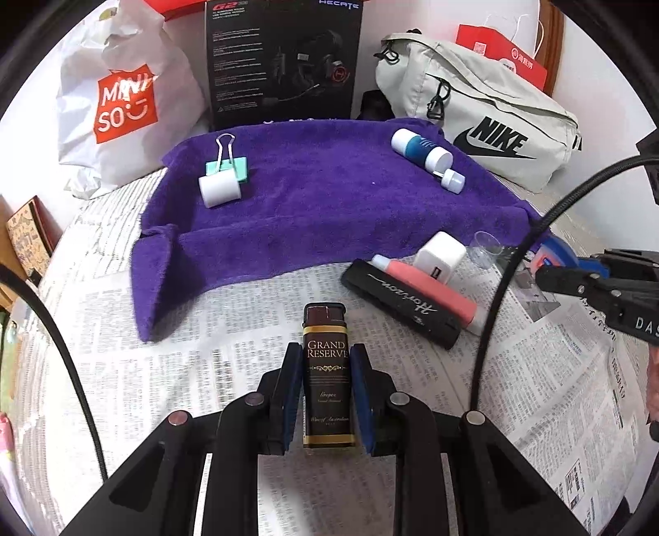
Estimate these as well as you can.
Input: What distance separates the newspaper located at (206, 371) from the camera?
Output: 12.1 cm
Input: How far from the camera would you say pixel (313, 175) is?
Output: 23.5 cm
Input: Tell me the distance from the viewpoint to pixel (409, 332).
Output: 14.3 cm
Input: With pixel (400, 414) as zero, what's the depth of pixel (523, 171)?
Output: 21.5 cm
Input: So how far away from us is pixel (363, 295) in this picture?
Output: 15.1 cm
Input: What's the z-distance of pixel (169, 247) from the camera?
Output: 11.9 cm
Input: 40 cm — is pixel (136, 208) closer than that to the camera? True or false?
Output: True
